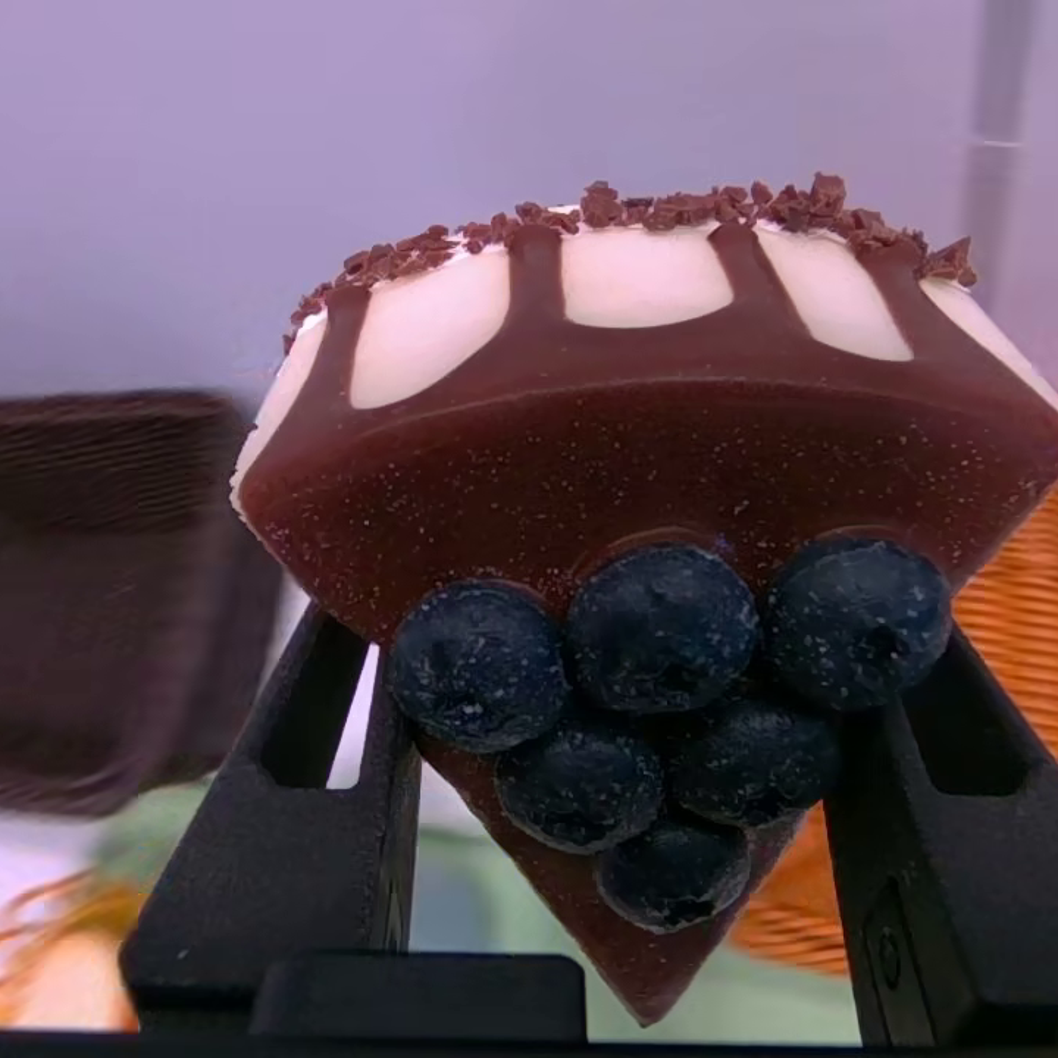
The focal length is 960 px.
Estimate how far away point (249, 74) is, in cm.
27.9
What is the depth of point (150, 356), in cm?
43.9
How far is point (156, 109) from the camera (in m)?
0.298
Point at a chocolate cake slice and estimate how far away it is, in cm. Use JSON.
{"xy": [661, 438], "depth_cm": 8.1}
